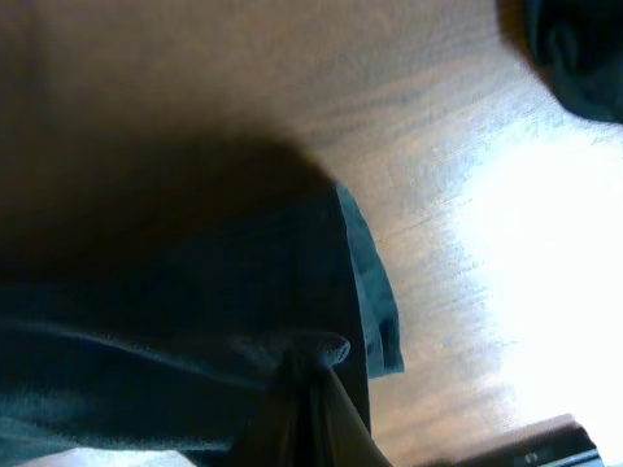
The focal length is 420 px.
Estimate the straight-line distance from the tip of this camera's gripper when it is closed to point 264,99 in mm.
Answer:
181

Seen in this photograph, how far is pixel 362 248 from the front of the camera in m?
0.272

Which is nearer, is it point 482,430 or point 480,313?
point 480,313

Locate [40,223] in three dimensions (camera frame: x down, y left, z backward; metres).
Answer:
(-0.006, 0.177, -0.269)

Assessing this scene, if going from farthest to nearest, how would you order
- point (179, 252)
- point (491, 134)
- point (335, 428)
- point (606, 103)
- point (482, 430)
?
point (482, 430)
point (179, 252)
point (491, 134)
point (606, 103)
point (335, 428)

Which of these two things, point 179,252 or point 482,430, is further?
point 482,430

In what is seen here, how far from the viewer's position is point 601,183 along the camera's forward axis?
0.858 ft

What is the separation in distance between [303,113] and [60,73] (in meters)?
0.136

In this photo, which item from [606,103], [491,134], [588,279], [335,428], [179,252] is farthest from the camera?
[588,279]

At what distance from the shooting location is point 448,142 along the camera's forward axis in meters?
0.249

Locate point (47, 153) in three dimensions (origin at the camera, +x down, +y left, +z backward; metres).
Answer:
(-0.048, 0.159, -0.249)

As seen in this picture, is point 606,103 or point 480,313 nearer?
point 606,103

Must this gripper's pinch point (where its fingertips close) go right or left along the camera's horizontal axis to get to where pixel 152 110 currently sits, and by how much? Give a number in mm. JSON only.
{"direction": "left", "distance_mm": 89}

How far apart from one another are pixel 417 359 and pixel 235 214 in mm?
179

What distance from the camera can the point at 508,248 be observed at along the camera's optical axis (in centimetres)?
28.1

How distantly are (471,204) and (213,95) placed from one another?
170mm

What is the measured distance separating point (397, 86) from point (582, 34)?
0.293 ft

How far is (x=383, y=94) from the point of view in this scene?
0.236 m

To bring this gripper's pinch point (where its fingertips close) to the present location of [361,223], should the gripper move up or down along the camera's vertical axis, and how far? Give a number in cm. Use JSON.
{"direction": "up", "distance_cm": 4.1}

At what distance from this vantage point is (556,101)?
23.9cm

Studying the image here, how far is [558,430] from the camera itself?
1.184ft

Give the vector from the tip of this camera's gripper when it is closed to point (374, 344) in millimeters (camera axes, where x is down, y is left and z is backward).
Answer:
(44, -47, -205)

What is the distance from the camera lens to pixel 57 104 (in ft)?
0.774

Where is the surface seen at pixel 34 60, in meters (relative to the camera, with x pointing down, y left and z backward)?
(-0.095, 0.152, -0.225)

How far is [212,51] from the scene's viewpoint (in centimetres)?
22.5

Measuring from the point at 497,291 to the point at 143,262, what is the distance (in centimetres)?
24.5

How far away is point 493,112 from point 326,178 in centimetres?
10.3
